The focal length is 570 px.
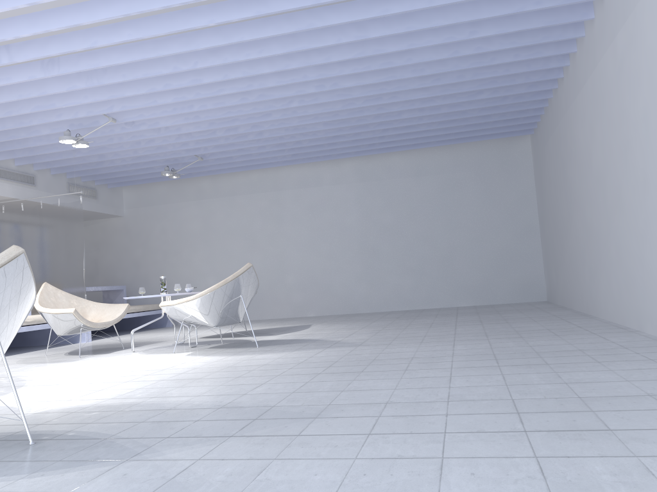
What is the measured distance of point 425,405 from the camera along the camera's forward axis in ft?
7.48

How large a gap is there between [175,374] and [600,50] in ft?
13.1

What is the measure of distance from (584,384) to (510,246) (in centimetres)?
651

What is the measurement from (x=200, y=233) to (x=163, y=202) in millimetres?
913

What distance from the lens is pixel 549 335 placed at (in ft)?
14.0

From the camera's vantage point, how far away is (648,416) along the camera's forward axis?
1.86 metres

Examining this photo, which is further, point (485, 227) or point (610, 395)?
point (485, 227)

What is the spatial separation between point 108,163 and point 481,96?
5259 mm

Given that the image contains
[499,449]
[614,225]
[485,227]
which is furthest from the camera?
[485,227]

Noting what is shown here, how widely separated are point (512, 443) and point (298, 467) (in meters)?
0.64

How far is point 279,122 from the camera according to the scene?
273 inches

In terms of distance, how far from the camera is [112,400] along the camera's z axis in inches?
116

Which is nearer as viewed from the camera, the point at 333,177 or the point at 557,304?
the point at 557,304

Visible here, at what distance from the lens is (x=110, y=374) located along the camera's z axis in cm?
399

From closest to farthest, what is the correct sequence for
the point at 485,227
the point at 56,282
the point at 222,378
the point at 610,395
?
the point at 610,395 → the point at 222,378 → the point at 56,282 → the point at 485,227

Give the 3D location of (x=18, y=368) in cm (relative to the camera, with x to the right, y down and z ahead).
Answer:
(-266, 105, 488)

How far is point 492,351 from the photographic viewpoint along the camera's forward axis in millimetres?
3651

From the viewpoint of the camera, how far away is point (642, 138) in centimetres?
366

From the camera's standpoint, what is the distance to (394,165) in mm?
9160

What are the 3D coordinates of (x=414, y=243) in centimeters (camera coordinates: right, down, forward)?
(136, -5, 903)

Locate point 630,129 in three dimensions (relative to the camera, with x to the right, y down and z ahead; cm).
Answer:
(207, -80, 389)

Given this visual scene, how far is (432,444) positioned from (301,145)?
21.5 feet

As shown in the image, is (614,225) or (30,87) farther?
(30,87)
